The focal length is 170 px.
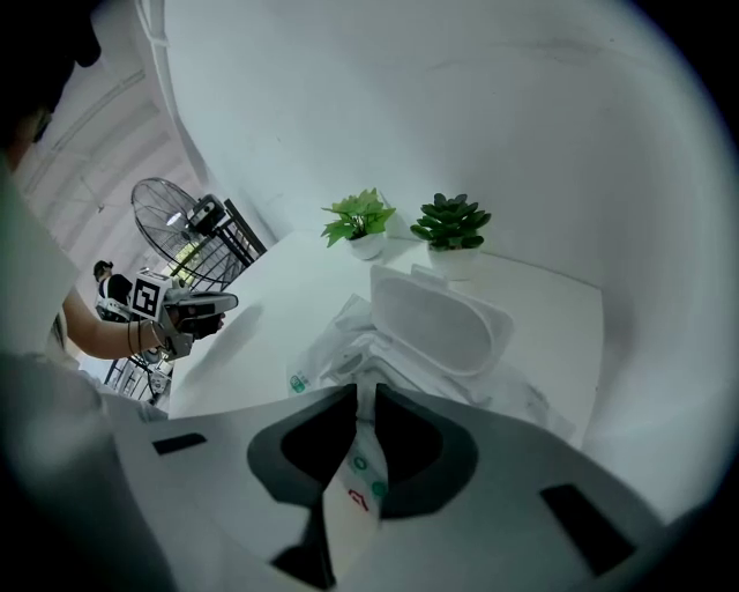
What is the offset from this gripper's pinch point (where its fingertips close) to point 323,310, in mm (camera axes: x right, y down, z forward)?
(-56, -37, 134)

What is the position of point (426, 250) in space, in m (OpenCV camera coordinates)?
(0.082, -0.069, 0.235)

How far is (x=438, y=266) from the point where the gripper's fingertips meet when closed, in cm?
13.6

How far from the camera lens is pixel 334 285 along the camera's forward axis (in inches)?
10.63

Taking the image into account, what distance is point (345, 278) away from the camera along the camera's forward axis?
269mm

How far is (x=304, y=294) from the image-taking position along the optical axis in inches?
11.35

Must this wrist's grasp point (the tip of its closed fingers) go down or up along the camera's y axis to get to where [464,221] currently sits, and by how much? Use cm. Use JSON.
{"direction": "up", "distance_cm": 12.2}

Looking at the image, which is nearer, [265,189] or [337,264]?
[337,264]

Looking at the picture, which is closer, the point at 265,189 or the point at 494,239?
the point at 494,239

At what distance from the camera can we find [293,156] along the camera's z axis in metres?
0.292

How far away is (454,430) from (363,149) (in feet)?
0.960

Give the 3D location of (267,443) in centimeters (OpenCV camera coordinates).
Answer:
(-3.7, 5.2, 4.7)

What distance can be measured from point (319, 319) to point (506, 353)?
0.215 metres

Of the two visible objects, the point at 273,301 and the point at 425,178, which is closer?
the point at 425,178

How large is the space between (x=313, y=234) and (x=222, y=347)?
1.222ft

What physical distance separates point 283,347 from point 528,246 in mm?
326

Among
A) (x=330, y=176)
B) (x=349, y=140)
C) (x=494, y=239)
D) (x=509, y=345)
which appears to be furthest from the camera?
(x=330, y=176)

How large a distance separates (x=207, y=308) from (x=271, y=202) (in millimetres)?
514

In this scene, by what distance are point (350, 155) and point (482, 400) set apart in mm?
330

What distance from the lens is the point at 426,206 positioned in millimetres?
156

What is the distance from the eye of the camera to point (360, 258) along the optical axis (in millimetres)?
272

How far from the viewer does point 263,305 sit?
1.075 ft

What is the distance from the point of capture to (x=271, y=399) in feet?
0.589

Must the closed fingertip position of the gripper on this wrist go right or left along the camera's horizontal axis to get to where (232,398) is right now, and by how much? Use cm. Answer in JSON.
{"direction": "left", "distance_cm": 20.0}

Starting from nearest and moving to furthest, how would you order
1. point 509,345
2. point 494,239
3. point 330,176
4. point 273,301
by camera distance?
point 509,345, point 494,239, point 330,176, point 273,301

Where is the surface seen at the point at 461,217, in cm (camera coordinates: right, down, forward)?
(8.3, -7.3, 13.8)

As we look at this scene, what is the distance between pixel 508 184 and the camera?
0.119m
